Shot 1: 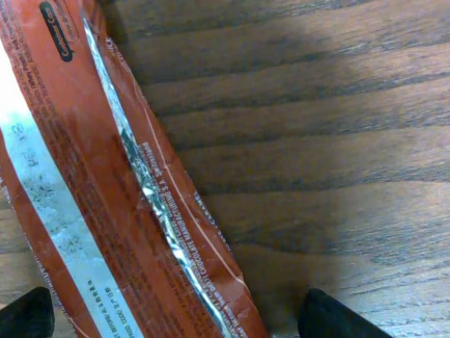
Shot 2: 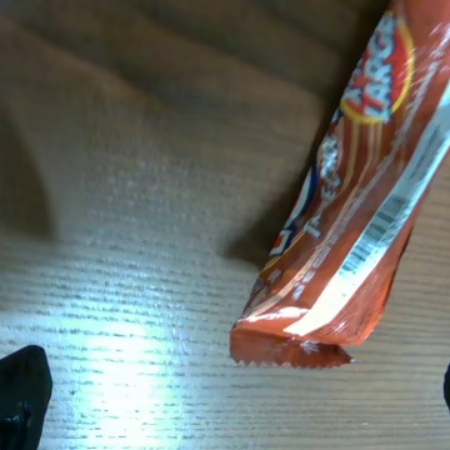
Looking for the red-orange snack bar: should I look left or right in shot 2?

right

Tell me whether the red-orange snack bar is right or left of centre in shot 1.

left

